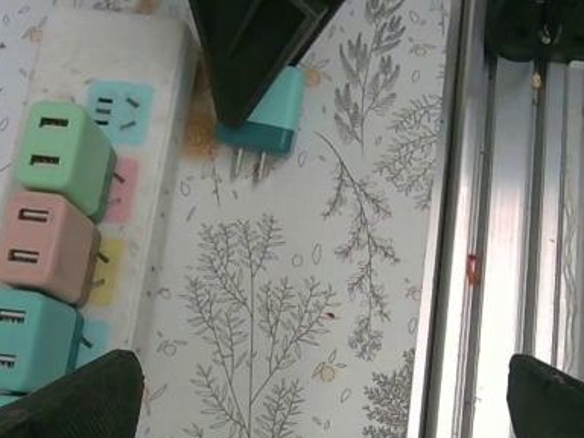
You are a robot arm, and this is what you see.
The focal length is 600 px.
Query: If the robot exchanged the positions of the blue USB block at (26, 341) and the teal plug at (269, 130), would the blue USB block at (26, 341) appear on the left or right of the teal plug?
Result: right
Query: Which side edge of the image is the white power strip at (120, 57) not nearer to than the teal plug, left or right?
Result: right
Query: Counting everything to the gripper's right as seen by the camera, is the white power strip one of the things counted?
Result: no
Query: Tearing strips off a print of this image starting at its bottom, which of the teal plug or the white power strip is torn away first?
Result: the teal plug
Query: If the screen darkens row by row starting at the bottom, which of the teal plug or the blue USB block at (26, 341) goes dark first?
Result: the blue USB block
